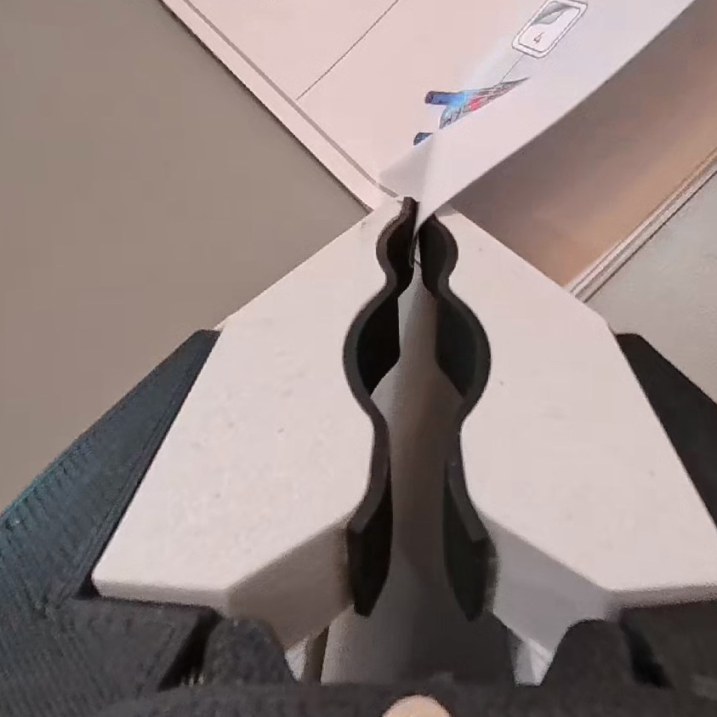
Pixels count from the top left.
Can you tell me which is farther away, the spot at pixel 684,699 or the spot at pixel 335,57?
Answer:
the spot at pixel 335,57
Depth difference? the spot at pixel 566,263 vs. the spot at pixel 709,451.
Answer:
about 7.2 cm
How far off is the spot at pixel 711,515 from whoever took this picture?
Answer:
about 7.0 cm
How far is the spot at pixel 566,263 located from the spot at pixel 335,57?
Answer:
about 9.4 cm
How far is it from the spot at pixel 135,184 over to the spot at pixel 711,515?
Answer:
about 19.1 cm
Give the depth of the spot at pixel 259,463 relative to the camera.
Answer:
about 7.9 cm
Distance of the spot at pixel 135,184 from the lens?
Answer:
about 21.3 cm
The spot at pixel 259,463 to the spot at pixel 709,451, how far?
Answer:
about 5.0 cm
